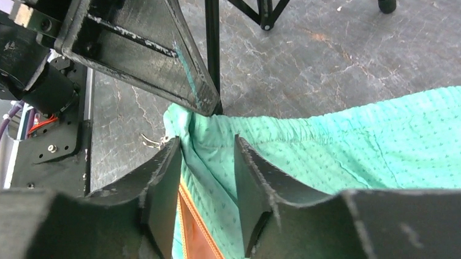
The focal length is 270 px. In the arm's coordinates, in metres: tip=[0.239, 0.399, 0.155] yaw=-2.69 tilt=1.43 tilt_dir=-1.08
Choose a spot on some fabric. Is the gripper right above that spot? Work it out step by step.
Fabric: pixel (390, 144)
Going straight down, the gripper lands at: (241, 200)
Error right in the image ≈ 0.136 m
Error up in the image ≈ 0.031 m
Image right, in the arm's axes = (cos(yaw), sin(yaw)) = (cos(-2.69), sin(-2.69)) = (-0.900, -0.436)
Image up, in the arm's axes = (-sin(yaw), cos(yaw)) = (0.436, -0.900)
Move = error right · image right + error up · image up = 0.136 · (-0.900, -0.436) + 0.031 · (0.436, -0.900) = (-0.109, -0.087) m
Target = tip + move = (0.239, 0.399) + (-0.109, -0.087) = (0.130, 0.312) m
Distance to move = √((-0.109)² + (-0.087)²) = 0.139 m
Lined up (within 0.02 m)? 0.139 ≥ 0.02, so no
